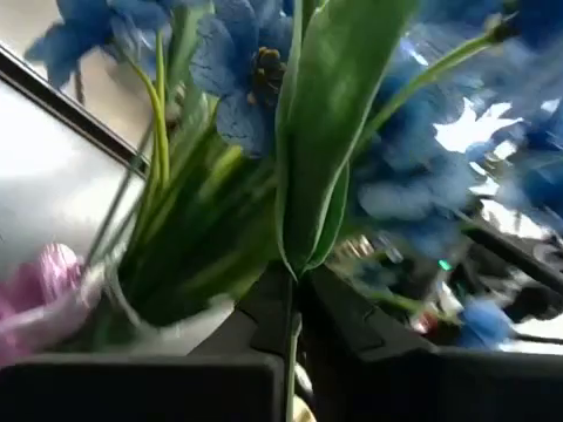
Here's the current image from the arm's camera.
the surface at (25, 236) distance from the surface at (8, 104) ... 164 mm.
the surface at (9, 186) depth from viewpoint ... 314 mm.
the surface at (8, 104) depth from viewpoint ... 374 mm.
